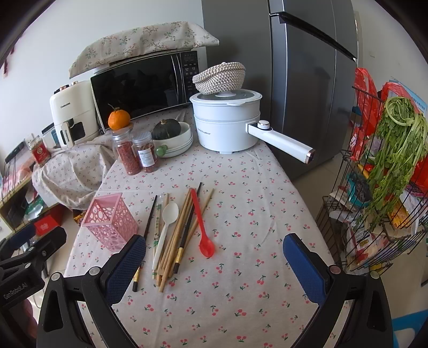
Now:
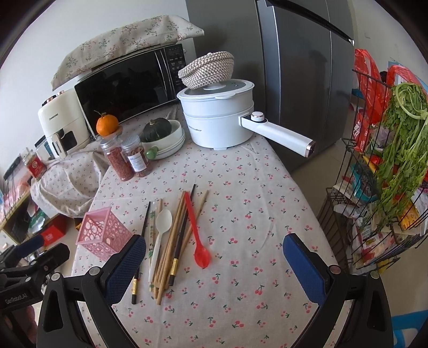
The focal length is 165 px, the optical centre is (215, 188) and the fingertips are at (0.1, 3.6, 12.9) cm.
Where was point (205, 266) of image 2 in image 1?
[209, 256]
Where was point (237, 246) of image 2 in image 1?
[241, 239]
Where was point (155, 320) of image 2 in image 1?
[155, 308]
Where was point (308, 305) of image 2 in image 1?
[307, 296]
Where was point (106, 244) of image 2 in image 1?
[114, 227]
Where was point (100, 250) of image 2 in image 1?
[106, 234]
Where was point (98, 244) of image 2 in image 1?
[106, 226]
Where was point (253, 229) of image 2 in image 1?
[256, 225]
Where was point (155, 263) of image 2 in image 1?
[160, 251]
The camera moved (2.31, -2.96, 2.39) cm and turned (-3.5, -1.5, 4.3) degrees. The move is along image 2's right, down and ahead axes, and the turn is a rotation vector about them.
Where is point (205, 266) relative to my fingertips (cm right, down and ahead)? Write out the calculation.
Same point in image 1: (209, 256)
Lens distortion: too large to triangulate
Estimated depth: about 26.1 cm
Right of the camera: about -1.7 cm
Down from the camera: about 13.4 cm
Offset = (right, down, depth) - fingertips = (-1.7, 13.4, 26.1) - (0.1, 3.6, 12.9) = (-1.8, 9.8, 13.2) cm
If I closed now, would that point be between the fingertips? no
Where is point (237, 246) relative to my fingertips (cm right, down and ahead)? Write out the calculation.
Same point in image 1: (241, 239)
Lens distortion: small
Without the rotation = (241, 239) rotated by (3.5, 1.5, -4.3) degrees = (248, 226)
Shift in y = 226 - 246 = -20 px
Pixels from centre = 226 - 188 = 38 px
Depth = (focal length * move down - pixels from centre * move ahead) / shift = (165 * (-2.96) - 38 * 2.39) / (-20) = (-488.4 - 90.82) / (-20) = -579.22 / (-20) = 29.0 cm
Right of the camera: about 4.2 cm
Down from the camera: about 10.6 cm
Offset = (right, down, depth) - fingertips = (4.2, 10.6, 29.0) - (0.1, 3.6, 12.9) = (4.1, 7.0, 16.1) cm
If I closed now, would that point be between the fingertips? no
